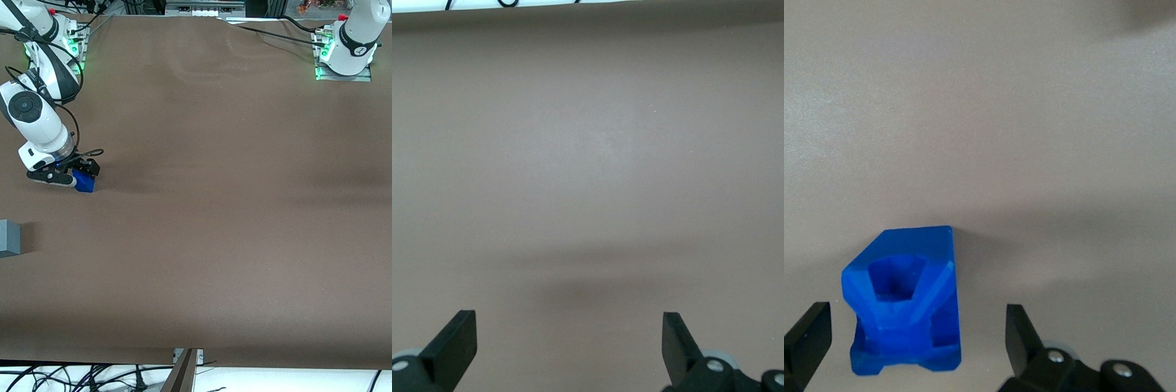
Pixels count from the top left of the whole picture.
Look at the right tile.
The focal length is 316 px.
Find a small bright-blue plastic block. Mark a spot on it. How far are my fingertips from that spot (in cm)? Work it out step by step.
Where the fingertips would meet: pixel (924, 304), depth ≈ 15.5 cm
Small bright-blue plastic block: pixel (905, 300), depth ≈ 11.9 cm
Ahead = object depth - fingertip depth = 11.9 - 15.5 = -3.6 cm
Right of the fingertips ≈ -0.5 cm
Down from the fingertips ≈ -1.4 cm
Distance = sqrt(ahead^2 + right^2 + down^2) = sqrt((-3.6)^2 + (-0.5)^2 + (-1.4)^2) = 3.9 cm
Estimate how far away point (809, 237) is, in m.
0.201
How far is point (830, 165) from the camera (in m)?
0.197
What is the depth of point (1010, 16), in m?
0.188
